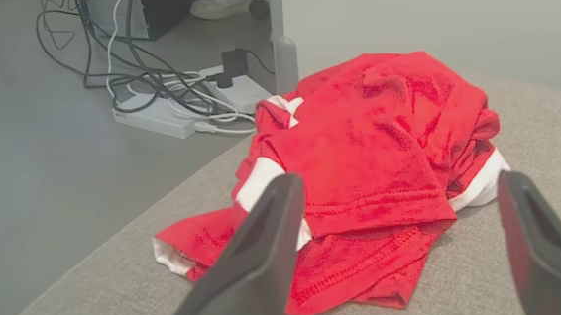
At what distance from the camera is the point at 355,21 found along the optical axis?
0.839 m

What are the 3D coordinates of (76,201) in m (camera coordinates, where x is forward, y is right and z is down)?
(1.015, -0.358, 0.077)

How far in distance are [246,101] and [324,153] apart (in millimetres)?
1015

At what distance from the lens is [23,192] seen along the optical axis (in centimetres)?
105.8

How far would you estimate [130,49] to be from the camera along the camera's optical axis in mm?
1575

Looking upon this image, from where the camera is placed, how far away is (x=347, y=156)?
28.5 centimetres

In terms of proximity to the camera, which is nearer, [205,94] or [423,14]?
[423,14]

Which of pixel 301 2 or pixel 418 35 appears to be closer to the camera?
pixel 418 35

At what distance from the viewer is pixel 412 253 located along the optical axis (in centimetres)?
25.4

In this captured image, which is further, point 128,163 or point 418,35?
point 128,163

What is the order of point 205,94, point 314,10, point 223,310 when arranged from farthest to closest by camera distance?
point 205,94 → point 314,10 → point 223,310

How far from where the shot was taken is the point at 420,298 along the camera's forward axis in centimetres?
24.1

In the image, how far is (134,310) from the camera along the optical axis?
278mm

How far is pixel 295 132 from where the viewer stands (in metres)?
0.326

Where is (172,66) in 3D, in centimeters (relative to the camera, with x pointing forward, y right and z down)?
(149.5, -29.6, -25.8)

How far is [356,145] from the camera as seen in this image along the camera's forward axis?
0.942 feet

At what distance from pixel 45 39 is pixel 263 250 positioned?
173.2cm

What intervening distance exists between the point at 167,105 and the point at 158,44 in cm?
40.1

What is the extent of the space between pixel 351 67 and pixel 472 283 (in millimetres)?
189

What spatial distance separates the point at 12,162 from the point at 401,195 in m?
1.061

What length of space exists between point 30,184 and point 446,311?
100.4cm

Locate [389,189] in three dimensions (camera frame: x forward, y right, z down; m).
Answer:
(0.263, 0.058, 0.018)

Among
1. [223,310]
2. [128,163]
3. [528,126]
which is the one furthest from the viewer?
[128,163]
